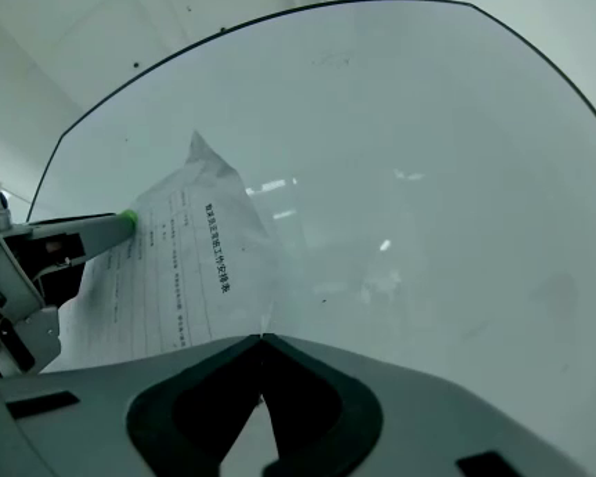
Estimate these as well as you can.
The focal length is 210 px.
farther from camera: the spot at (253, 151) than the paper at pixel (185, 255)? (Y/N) Y
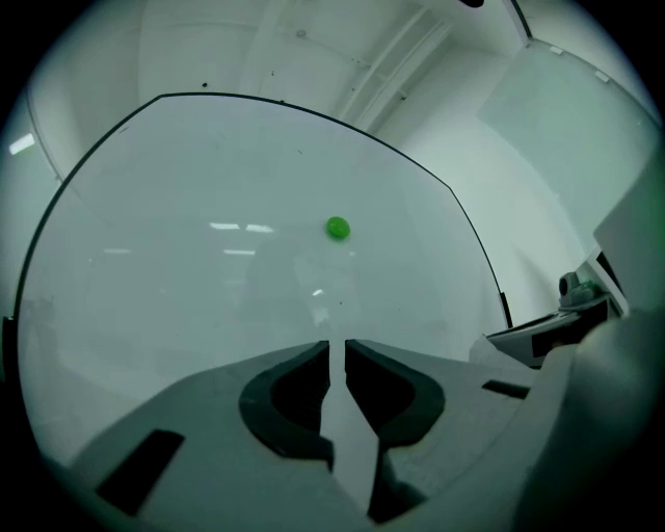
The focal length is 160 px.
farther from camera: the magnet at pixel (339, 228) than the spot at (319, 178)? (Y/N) N
